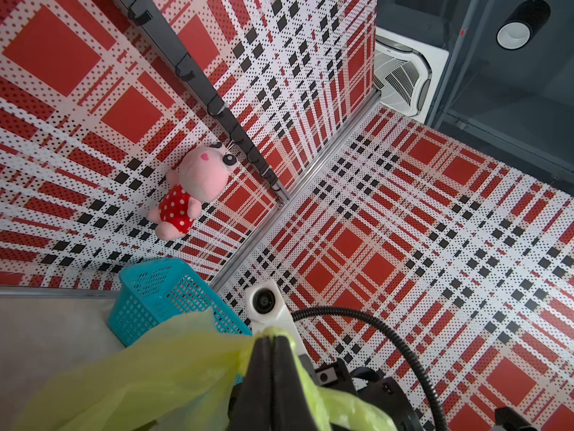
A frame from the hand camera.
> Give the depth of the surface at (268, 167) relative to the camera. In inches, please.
Looks like 25.4 inches.
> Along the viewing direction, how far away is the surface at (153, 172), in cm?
It's roughly 47.0 centimetres from the lens.
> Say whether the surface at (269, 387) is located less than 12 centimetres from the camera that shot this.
Yes.
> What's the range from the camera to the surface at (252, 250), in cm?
Close to 88.9 centimetres.
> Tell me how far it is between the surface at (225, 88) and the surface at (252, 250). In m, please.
Around 0.554 metres, point to point.
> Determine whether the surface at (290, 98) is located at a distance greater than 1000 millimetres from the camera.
No.
